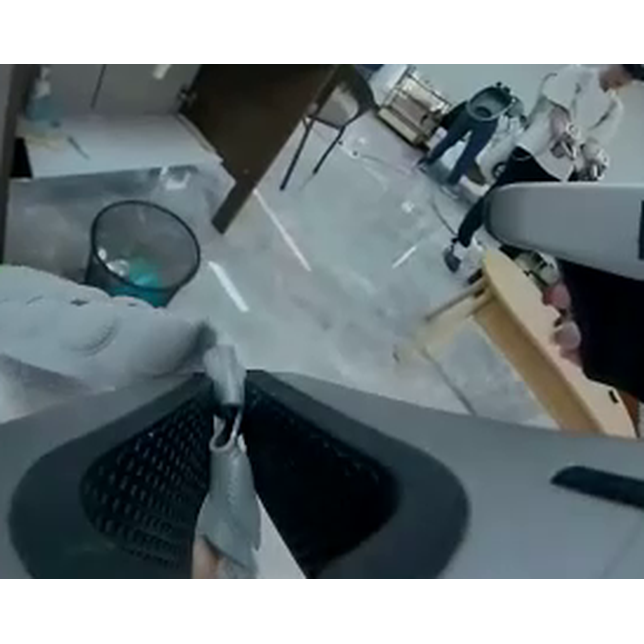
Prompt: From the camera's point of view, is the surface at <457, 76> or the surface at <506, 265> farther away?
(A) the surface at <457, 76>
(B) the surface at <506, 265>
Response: A

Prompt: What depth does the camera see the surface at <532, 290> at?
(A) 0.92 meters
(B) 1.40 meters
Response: B

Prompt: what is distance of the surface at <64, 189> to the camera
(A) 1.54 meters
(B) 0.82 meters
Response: B

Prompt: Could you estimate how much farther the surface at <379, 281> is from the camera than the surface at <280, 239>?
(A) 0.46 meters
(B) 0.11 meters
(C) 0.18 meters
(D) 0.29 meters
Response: D

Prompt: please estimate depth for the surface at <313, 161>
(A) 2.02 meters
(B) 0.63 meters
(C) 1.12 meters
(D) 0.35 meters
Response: A

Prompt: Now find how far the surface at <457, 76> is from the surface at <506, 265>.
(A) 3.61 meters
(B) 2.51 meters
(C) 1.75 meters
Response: A

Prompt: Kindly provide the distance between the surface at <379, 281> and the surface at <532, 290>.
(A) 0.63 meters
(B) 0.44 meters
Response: A

